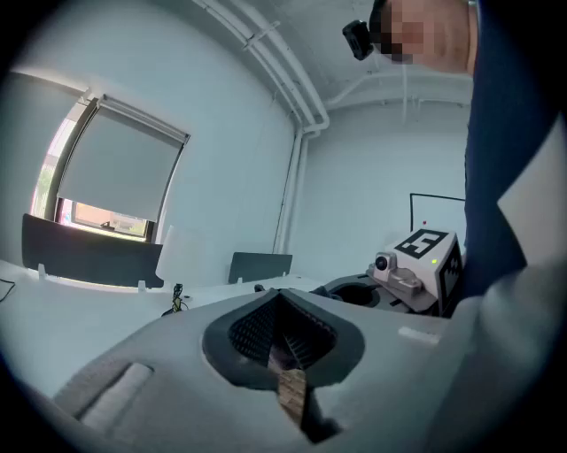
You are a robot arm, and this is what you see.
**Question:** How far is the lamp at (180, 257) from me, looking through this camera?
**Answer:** 363 mm

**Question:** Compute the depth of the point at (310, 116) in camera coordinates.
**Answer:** 1365 mm

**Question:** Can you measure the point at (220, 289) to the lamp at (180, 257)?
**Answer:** 564 mm

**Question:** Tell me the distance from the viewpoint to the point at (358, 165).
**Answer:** 1342 mm

